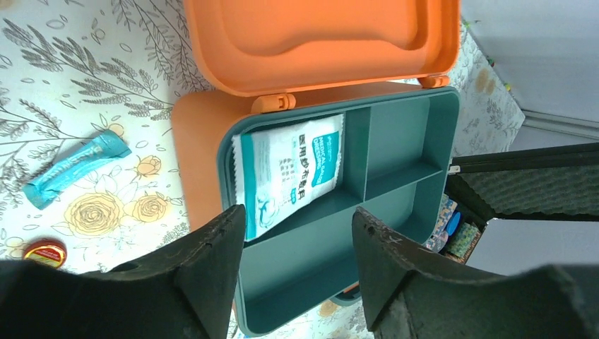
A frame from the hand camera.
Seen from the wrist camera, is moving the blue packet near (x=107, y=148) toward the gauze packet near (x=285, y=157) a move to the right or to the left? right
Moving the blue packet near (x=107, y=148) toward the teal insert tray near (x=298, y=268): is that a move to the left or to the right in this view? right
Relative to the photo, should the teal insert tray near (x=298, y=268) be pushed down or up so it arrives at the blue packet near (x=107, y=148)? up
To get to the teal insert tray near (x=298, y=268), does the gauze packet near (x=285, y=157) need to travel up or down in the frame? down
